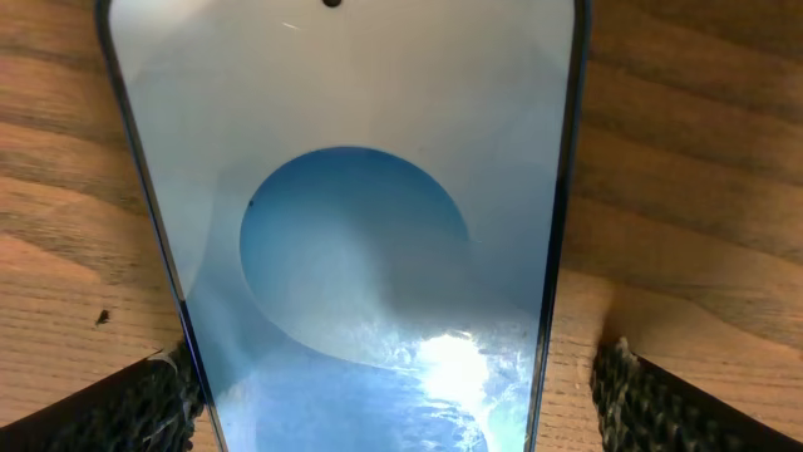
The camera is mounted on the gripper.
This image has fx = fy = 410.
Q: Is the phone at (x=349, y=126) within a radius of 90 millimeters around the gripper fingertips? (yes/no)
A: Yes
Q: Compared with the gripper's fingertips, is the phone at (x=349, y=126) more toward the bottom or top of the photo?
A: Top
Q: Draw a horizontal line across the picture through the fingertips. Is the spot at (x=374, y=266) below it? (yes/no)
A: No
